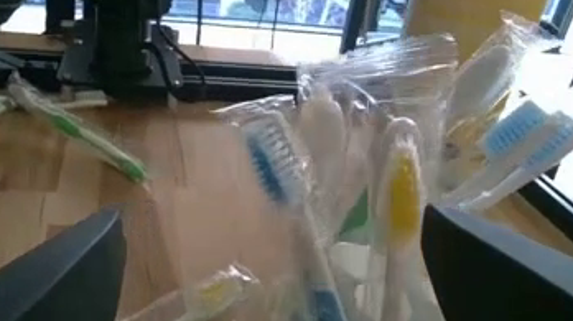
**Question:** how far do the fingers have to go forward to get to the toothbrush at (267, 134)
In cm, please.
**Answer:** 6.5

